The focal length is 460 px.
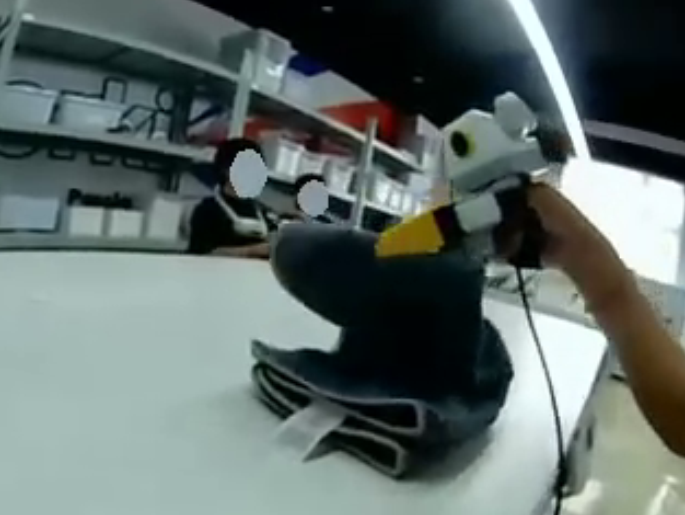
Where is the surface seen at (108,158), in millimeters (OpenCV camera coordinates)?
(-1502, -722, 2765)

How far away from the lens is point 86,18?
95.49 inches

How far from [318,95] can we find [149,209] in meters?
2.408

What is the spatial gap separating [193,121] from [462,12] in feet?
7.580

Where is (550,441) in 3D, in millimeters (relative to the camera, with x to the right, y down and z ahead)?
(194, 153, 366)

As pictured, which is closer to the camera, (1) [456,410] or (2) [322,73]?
(1) [456,410]

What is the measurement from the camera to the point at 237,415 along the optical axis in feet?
0.981

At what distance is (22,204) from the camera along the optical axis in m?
2.073

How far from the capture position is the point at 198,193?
11.093ft

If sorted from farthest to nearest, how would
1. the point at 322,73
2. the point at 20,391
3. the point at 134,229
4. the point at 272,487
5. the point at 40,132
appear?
the point at 322,73 → the point at 134,229 → the point at 40,132 → the point at 20,391 → the point at 272,487

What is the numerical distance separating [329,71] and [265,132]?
4.072 feet

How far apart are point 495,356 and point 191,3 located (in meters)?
3.609

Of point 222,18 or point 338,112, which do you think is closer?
point 222,18

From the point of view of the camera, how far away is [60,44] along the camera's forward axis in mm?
2112

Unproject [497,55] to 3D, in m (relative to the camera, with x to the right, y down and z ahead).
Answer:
(1.512, -1.987, 4.009)

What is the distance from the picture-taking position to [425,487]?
0.815ft

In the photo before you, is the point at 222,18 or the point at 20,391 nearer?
the point at 20,391

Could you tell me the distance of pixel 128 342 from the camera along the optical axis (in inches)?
16.15

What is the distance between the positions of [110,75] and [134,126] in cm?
41.1

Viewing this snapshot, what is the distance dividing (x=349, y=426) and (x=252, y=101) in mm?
3287

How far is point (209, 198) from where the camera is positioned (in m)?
1.952

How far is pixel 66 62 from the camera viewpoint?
7.794ft

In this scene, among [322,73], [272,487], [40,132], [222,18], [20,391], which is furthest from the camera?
[322,73]
